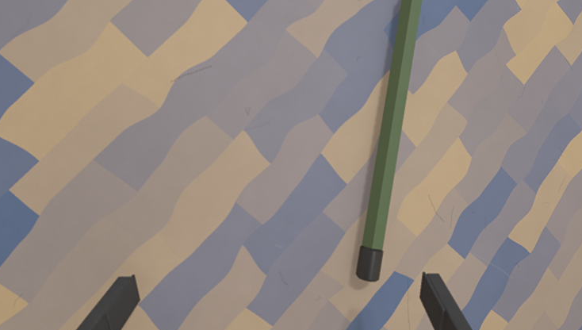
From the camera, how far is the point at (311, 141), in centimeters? Depth: 14.0 centimeters.
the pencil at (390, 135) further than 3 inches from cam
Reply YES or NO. YES
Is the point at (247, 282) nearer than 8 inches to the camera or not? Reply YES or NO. YES
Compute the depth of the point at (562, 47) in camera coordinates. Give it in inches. Somewhere near 7.1 inches.
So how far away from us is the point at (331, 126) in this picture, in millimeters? The point at (331, 126) sits about 143 millimeters away.
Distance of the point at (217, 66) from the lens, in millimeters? Roughly 130 millimeters.
